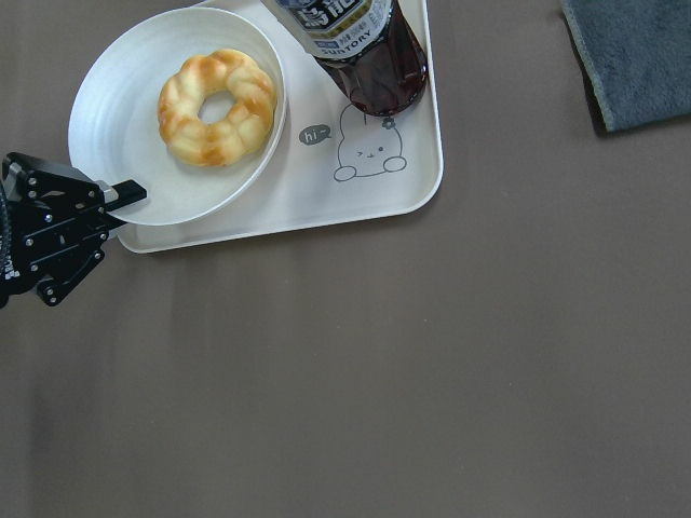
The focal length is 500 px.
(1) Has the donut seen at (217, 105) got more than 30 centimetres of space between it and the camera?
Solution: Yes.
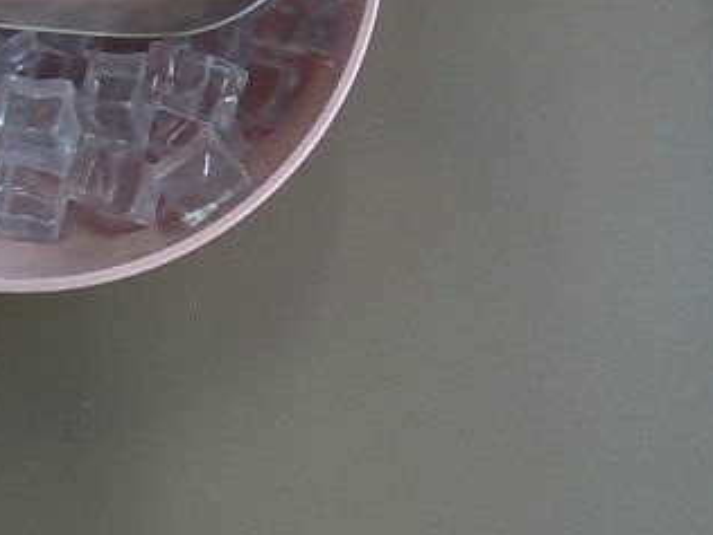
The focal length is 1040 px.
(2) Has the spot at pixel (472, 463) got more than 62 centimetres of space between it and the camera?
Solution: No.
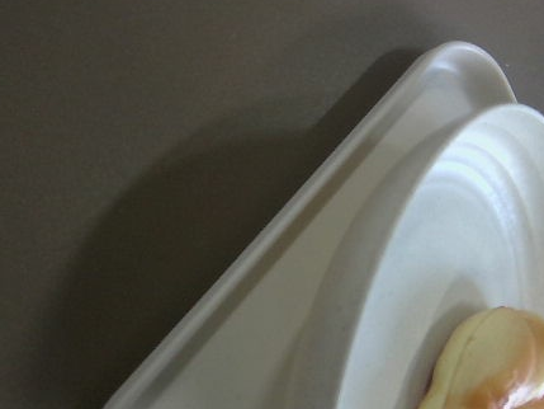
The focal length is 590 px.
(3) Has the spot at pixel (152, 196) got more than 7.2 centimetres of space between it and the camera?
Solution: Yes.
